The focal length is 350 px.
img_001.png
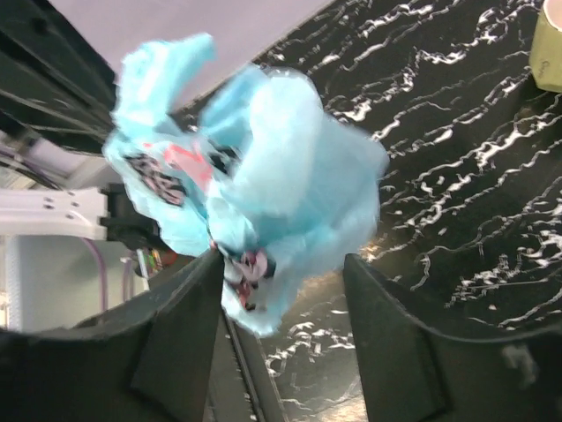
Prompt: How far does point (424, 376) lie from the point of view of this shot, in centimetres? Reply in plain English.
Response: Point (424, 376) lies at roughly 6.1 cm from the camera.

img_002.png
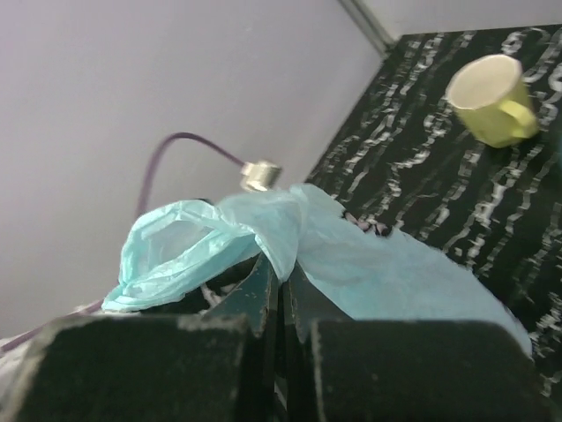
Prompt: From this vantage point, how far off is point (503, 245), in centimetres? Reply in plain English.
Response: Relative to the camera, point (503, 245) sits at a depth of 43.7 cm.

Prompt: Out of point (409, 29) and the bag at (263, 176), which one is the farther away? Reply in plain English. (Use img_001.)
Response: Of point (409, 29) and the bag at (263, 176), the camera is farther from point (409, 29).

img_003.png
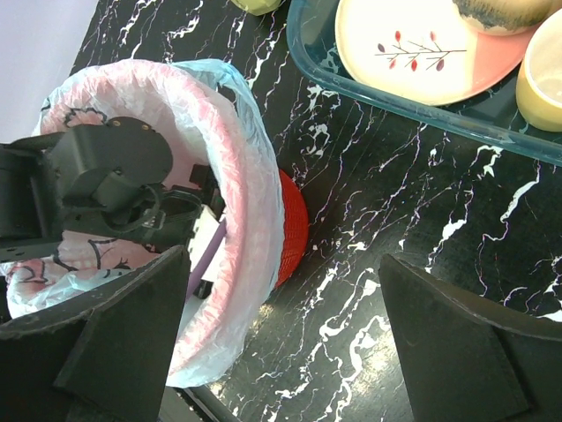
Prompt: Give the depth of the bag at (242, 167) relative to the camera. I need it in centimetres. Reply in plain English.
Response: The bag at (242, 167) has a depth from the camera of 22.2 cm.

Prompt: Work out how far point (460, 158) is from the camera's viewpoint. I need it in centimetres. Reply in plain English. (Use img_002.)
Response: Looking through the camera, point (460, 158) is about 53.7 cm away.

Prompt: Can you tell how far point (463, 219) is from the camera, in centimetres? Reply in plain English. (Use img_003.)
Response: The depth of point (463, 219) is 35.7 cm.

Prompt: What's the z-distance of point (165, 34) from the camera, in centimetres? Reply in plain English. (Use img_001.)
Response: Along the camera's viewing axis, point (165, 34) is 63.2 cm out.

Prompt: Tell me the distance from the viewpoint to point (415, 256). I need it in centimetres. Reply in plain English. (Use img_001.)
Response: Point (415, 256) has a depth from the camera of 43.5 cm.

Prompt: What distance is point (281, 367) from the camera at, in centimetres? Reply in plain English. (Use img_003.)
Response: Point (281, 367) is at a depth of 43.7 cm.

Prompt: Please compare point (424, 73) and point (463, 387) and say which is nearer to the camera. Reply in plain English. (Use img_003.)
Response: Weighing point (424, 73) against point (463, 387) for camera distance, the nearer is point (463, 387).

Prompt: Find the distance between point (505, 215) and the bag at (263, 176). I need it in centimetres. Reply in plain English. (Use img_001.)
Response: From point (505, 215) to the bag at (263, 176) it is 39.1 cm.

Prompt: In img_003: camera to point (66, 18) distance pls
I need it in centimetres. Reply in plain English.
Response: Seen from the camera, point (66, 18) lies at a depth of 66.1 cm.

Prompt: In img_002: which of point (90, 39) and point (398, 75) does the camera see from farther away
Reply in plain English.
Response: Of point (90, 39) and point (398, 75), the more remote from the camera is point (398, 75).

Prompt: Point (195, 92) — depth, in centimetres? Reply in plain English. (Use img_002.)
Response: Point (195, 92) sits 68.1 cm from the camera.

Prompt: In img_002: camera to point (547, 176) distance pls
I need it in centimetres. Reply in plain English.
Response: Point (547, 176) has a depth from the camera of 43.5 cm.

